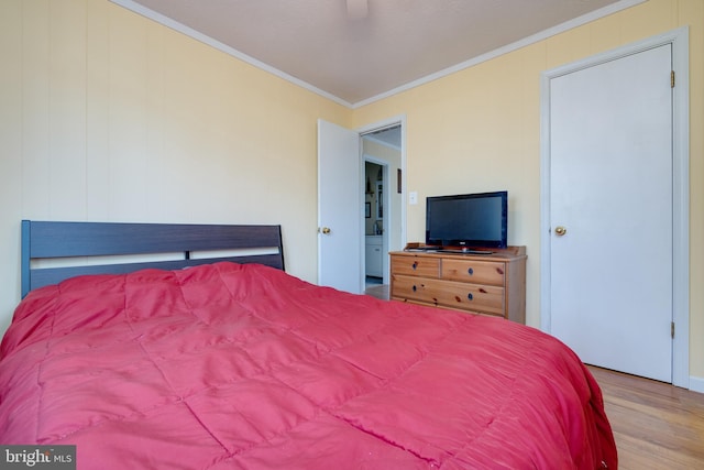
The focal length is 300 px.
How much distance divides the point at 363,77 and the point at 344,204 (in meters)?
1.32

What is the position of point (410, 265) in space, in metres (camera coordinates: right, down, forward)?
(0.51, 0.27, 2.57)

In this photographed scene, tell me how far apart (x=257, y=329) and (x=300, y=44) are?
2.36 m

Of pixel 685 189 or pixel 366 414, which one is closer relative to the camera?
pixel 366 414

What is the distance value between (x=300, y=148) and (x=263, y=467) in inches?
116

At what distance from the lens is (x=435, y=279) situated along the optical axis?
7.93 ft

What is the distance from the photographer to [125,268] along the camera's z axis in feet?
6.40

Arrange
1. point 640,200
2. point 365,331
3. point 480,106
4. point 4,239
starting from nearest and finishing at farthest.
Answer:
point 365,331 → point 4,239 → point 640,200 → point 480,106

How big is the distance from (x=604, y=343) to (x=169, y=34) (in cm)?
388

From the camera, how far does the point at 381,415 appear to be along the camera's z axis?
632mm

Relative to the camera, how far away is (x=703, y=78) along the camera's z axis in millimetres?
1815

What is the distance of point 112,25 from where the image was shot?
6.41 feet

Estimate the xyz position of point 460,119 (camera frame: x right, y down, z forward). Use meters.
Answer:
(1.02, -1.09, 2.81)

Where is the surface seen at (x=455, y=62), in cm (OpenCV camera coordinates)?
(96, -160, 276)

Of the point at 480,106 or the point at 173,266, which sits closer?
the point at 173,266

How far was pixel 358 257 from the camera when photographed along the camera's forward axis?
3574 millimetres

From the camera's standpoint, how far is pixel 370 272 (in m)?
6.05

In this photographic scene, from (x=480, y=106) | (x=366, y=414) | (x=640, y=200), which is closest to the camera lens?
(x=366, y=414)

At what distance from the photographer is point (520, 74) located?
2473 mm

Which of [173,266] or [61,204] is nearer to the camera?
[61,204]

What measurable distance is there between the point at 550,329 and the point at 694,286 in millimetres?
861

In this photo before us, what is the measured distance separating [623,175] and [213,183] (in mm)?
3041

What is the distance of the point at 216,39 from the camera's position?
7.98 ft
